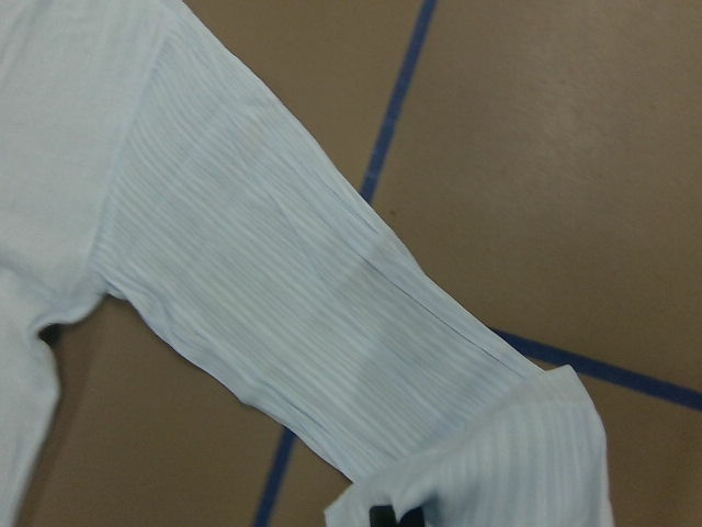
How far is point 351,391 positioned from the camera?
11.96 inches

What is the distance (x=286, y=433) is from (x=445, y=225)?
16.0cm

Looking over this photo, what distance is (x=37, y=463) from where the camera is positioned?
32.8 cm

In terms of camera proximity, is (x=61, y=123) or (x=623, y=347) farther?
(x=61, y=123)

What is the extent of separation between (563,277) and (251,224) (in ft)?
0.652

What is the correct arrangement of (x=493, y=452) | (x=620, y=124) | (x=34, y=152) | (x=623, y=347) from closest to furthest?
(x=493, y=452) < (x=623, y=347) < (x=620, y=124) < (x=34, y=152)

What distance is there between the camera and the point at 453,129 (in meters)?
0.330

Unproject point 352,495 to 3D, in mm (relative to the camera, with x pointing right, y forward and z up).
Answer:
(0, 175, -80)

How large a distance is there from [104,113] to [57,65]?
6.9 centimetres

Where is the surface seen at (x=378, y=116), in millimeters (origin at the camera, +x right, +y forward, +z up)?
(18, 340, 97)

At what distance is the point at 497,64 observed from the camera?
1.095ft

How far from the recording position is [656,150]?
1.002 feet

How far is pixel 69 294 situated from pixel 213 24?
220mm

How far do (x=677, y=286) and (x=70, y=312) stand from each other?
38.1 cm

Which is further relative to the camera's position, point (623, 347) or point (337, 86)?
point (337, 86)

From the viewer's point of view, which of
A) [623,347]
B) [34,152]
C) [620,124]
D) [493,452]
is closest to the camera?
[493,452]

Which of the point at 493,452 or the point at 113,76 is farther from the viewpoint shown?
the point at 113,76

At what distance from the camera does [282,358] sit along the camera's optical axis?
0.315 metres

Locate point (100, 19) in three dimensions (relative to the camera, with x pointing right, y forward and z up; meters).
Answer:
(-0.196, 0.394, 0.189)

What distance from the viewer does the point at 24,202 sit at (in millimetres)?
364

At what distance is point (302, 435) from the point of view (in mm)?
304

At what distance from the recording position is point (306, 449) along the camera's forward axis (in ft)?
0.994

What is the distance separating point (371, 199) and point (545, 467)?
193 millimetres
